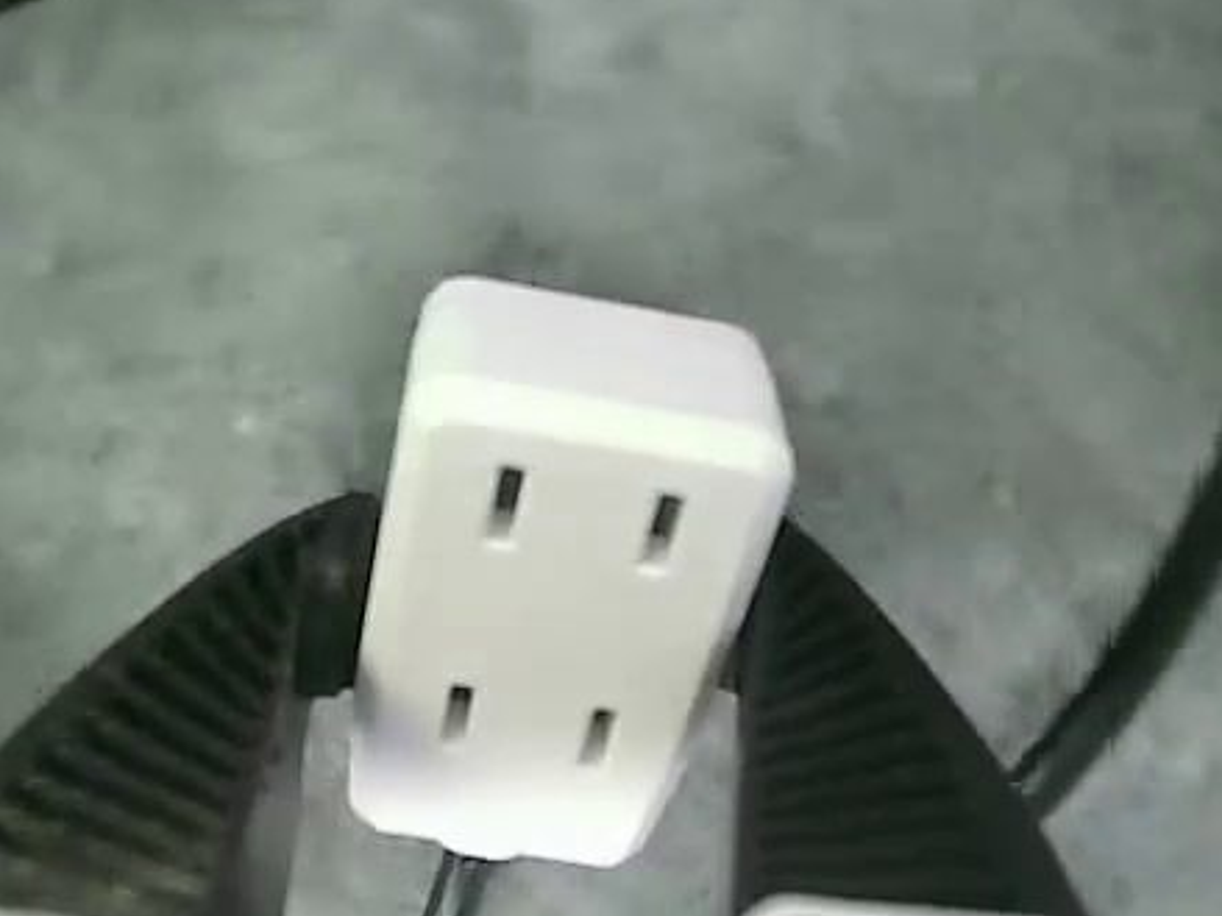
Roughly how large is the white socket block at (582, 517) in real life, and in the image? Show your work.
Real size ≈ 5.4 cm
Opposite edges: (521, 856), (621, 308)
Size in the image = √((621 - 521)² + (856 - 308)²) = 557 px
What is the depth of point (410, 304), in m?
0.134
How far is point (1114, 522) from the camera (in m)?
0.132
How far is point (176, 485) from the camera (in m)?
0.141
